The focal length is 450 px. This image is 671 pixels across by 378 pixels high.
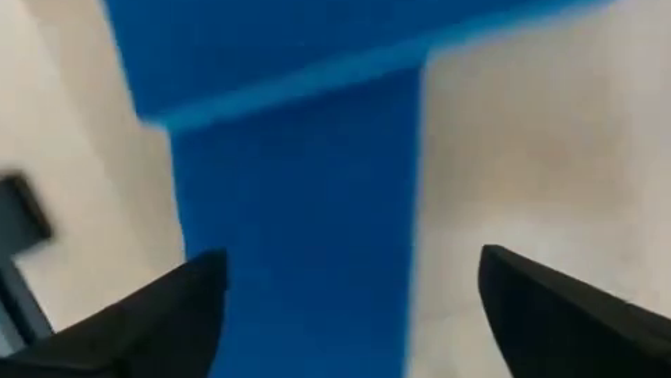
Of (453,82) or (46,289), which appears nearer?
(453,82)

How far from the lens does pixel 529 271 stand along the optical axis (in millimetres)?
90

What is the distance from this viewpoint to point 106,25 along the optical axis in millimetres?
105

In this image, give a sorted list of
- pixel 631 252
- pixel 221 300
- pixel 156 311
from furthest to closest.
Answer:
pixel 631 252 → pixel 221 300 → pixel 156 311

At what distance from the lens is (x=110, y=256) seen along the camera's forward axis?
0.125 meters

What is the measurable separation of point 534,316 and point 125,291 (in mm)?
108

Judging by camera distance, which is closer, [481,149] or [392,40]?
[392,40]

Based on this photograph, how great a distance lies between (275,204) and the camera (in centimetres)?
10.5

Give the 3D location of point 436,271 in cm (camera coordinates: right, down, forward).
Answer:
(2.7, 2.2, 12.2)

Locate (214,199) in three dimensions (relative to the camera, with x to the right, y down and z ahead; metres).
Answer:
(-0.029, 0.002, 0.105)

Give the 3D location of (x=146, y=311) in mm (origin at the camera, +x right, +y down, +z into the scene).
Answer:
(-30, 20, 69)

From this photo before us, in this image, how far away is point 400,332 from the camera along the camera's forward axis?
116 mm

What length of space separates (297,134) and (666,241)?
9.7cm

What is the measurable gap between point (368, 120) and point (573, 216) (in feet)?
0.194

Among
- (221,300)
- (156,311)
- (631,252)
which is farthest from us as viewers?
(631,252)

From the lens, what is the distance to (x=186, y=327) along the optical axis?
78mm

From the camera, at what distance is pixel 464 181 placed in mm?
114

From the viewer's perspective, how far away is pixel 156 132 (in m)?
0.113

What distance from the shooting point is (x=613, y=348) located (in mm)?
67

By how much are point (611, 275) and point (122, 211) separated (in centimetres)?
13.2

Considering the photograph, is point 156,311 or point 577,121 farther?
point 577,121

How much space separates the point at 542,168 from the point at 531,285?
37 millimetres
